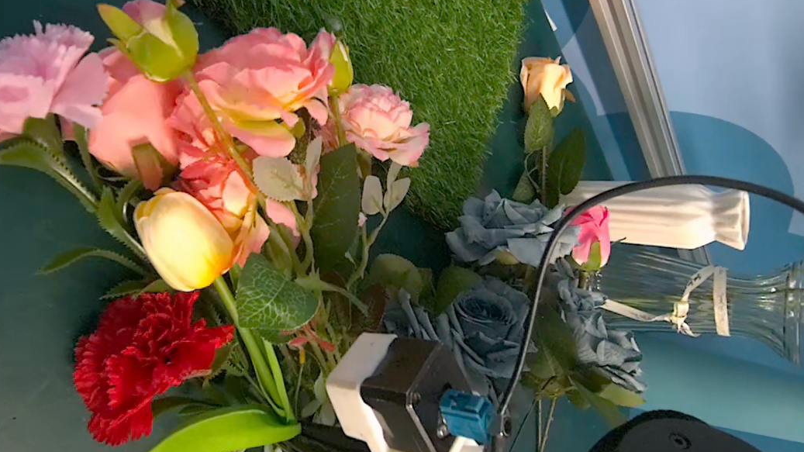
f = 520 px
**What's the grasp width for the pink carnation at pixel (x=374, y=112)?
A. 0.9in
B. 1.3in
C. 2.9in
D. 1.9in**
B

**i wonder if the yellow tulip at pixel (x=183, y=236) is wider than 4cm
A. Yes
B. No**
B

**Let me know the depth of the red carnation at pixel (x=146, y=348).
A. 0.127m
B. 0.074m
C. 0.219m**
C

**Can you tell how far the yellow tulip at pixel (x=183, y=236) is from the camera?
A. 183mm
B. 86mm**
A

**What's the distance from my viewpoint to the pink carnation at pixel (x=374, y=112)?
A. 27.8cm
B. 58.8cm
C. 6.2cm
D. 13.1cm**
A

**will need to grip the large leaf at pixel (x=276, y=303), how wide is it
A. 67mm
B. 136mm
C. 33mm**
C

